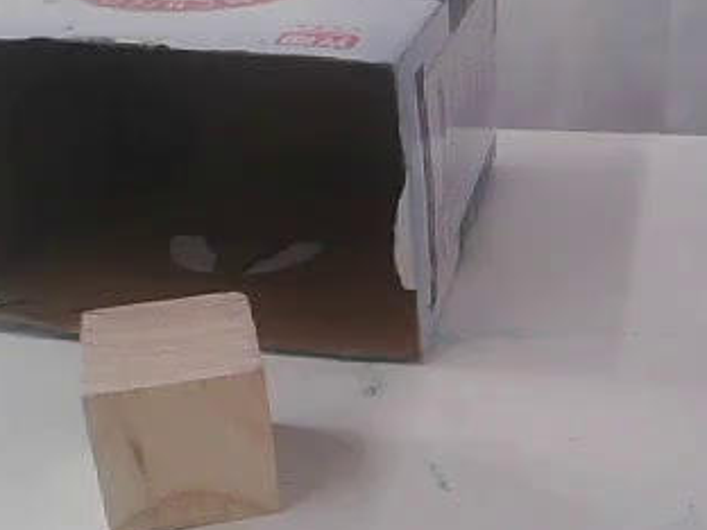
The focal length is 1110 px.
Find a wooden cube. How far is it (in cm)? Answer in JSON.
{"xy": [177, 417], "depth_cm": 37.5}
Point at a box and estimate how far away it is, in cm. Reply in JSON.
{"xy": [128, 114], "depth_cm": 62.5}
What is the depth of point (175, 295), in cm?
54.1
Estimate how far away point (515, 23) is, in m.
0.758
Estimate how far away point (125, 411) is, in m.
0.369
